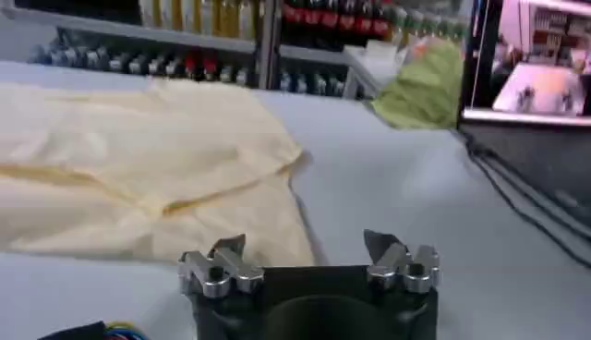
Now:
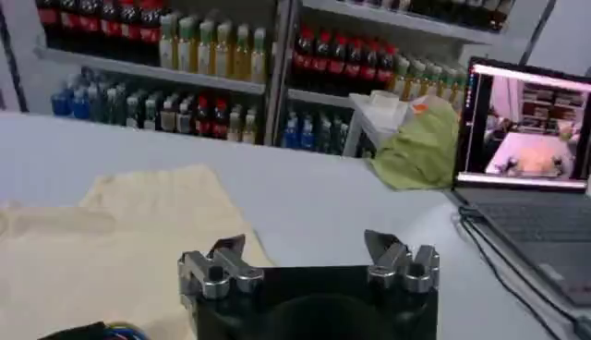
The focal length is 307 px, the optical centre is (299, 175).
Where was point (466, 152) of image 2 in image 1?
[472, 87]
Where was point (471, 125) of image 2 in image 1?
[478, 56]
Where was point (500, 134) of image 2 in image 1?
[508, 66]
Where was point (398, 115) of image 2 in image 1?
[396, 64]
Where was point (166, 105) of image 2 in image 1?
[152, 68]
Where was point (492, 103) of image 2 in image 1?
[501, 32]
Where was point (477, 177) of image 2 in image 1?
[484, 114]
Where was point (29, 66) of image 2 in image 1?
out of view
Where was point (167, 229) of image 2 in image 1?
[151, 164]
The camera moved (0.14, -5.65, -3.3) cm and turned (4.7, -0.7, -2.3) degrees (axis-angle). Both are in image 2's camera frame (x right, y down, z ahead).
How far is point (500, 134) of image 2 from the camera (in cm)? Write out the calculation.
Same point in image 1: (508, 66)
Lens distortion: small
With the camera's turn undone = (508, 66) rotated by (-4.7, 0.7, 2.3) degrees = (512, 101)
Shift in y = 101 - 134 = -33 px
Pixels from centre = 101 - 175 = -74 px
Depth = (focal length * move down - pixels from centre * move ahead) / shift = (307 * (-5.65) - (-74) * (-3.3)) / (-33) = (-1734.55 - 244.2) / (-33) = -1978.75 / (-33) = 60.0 cm
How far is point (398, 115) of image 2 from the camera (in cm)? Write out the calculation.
Same point in image 1: (396, 64)
Lens distortion: small
With the camera's turn undone = (396, 64) rotated by (-4.7, 0.7, 2.3) degrees = (401, 95)
Shift in y = 95 - 115 = -20 px
Pixels from centre = 95 - 175 = -80 px
Depth = (focal length * move down - pixels from centre * move ahead) / shift = (307 * (-5.65) - (-80) * (-3.3)) / (-20) = (-1734.55 - 264) / (-20) = -1998.55 / (-20) = 99.9 cm
